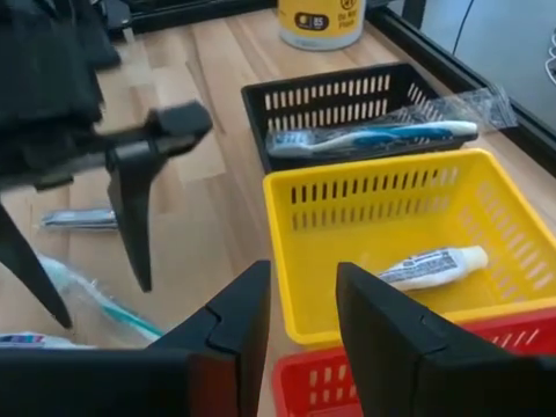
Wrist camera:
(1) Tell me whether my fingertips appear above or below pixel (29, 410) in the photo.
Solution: The fingertips appear above pixel (29, 410) in the photo.
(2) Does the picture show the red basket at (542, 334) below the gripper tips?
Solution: Yes.
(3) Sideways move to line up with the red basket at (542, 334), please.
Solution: Just about 12.1 centimeters to the right.
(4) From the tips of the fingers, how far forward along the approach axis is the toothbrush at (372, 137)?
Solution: The toothbrush at (372, 137): 19.6 centimeters.
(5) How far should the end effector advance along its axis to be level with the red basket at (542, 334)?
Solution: 5.5 centimeters or so.
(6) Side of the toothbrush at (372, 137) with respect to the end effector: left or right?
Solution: It's right for the toothbrush at (372, 137).
